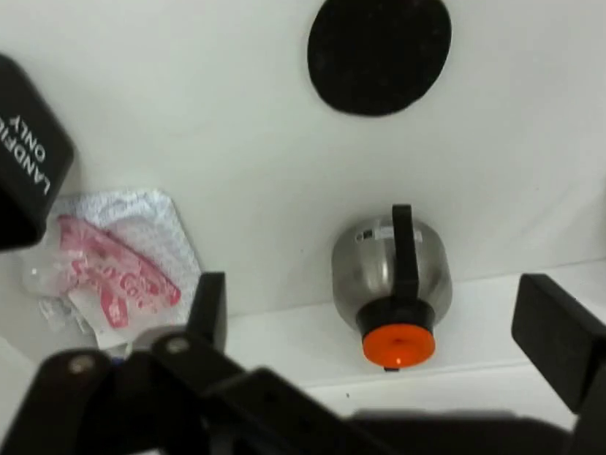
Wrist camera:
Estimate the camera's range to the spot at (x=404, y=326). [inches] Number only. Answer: 26.7
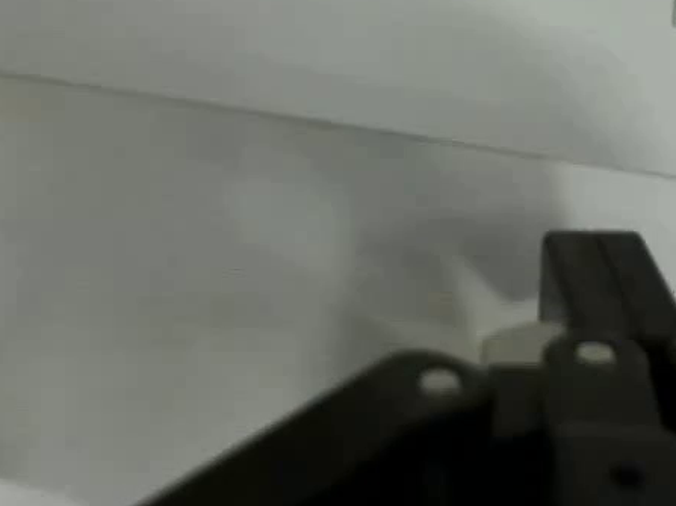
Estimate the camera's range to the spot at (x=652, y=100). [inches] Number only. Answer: 26.3
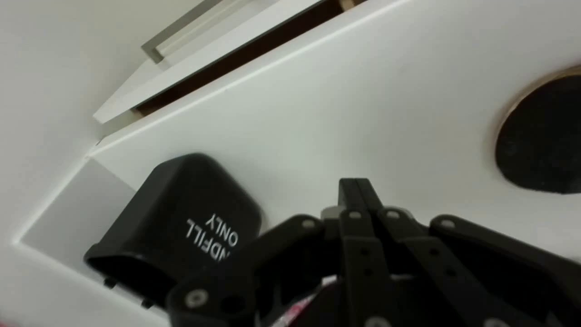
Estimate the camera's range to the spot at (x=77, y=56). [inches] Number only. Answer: 21.7
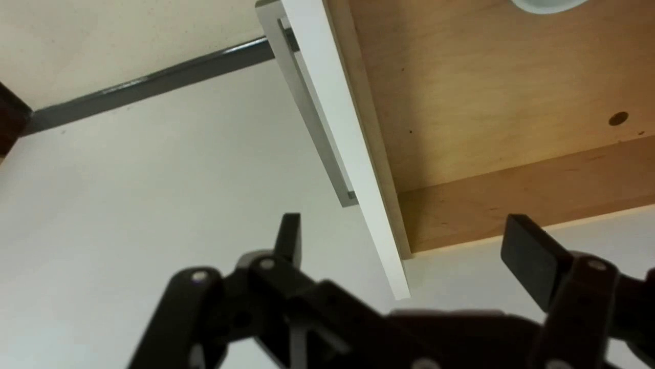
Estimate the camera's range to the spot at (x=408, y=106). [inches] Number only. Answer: 15.2
